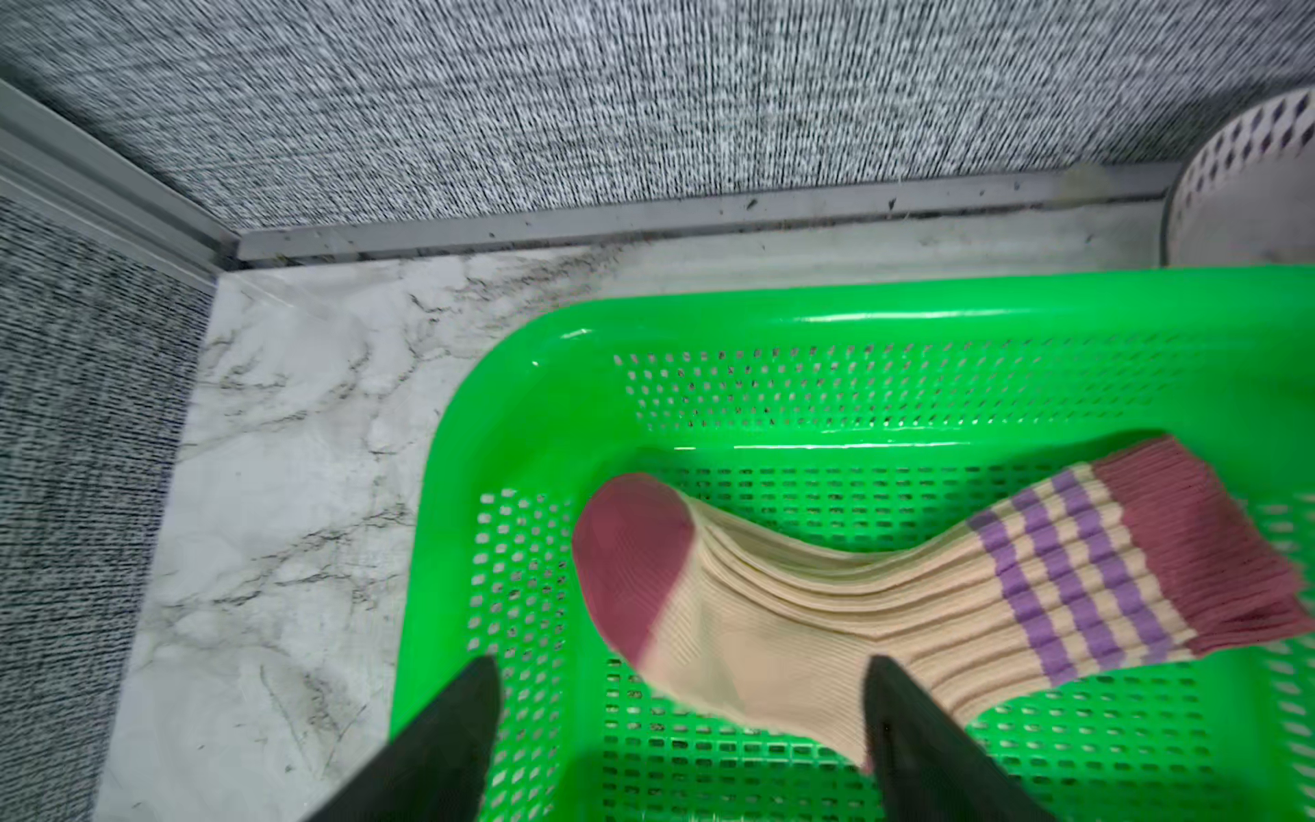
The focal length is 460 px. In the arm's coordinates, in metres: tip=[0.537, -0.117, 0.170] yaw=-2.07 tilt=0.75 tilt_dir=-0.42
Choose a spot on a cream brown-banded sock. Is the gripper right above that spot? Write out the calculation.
Cream brown-banded sock: pixel (1116, 569)
Where the gripper would land: (691, 614)
Offset right in the picture ≈ 0.193 m
Offset up in the picture ≈ 0.018 m
Picture right, in the arm's axes = (cos(yaw), sin(yaw)) = (cos(-2.07), sin(-2.07)) = (-0.479, -0.878)
Picture up, in the arm's axes = (-sin(yaw), cos(yaw)) = (0.878, -0.479)
Move = offset right × picture right + offset up × picture up = 0.193 × (-0.479, -0.878) + 0.018 × (0.878, -0.479) = (-0.077, -0.178) m
Target = tip + move = (0.537, -0.117) + (-0.077, -0.178) = (0.460, -0.295) m
Distance to move = √((-0.077)² + (-0.178)²) = 0.194 m
Lined up (within 0.02 m)? 0.194 ≥ 0.02, so no
